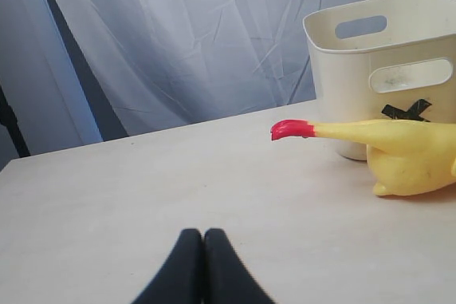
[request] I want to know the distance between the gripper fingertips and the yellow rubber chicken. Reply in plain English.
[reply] Distance from the fingertips to the yellow rubber chicken: 13.0 inches.
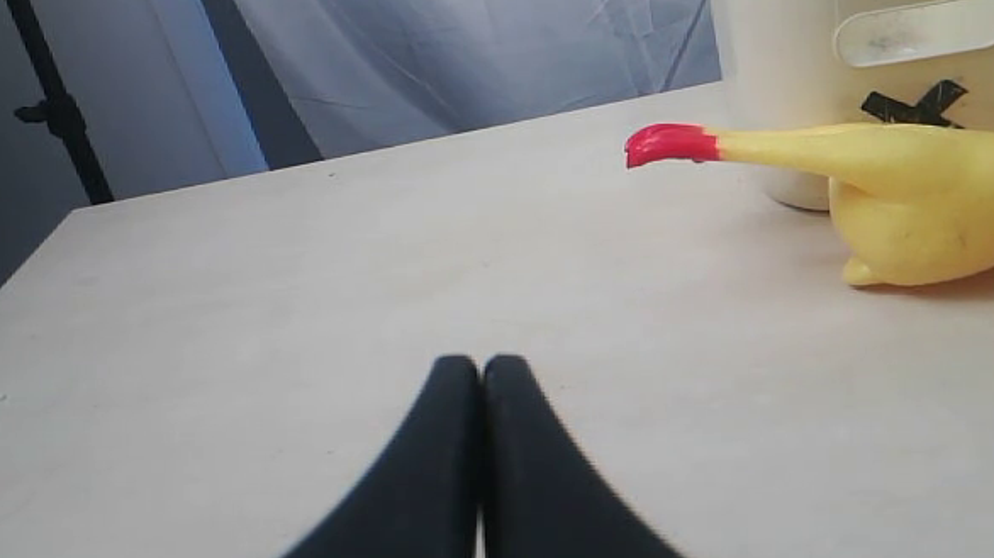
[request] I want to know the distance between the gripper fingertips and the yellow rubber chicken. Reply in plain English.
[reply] Distance from the fingertips to the yellow rubber chicken: 13.0 inches.
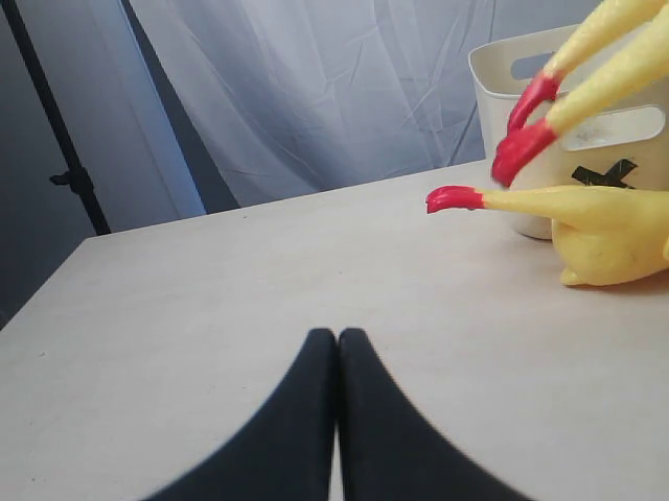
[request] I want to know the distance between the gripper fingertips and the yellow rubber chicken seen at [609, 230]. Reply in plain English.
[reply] Distance from the fingertips to the yellow rubber chicken seen at [609, 230]: 13.0 inches.
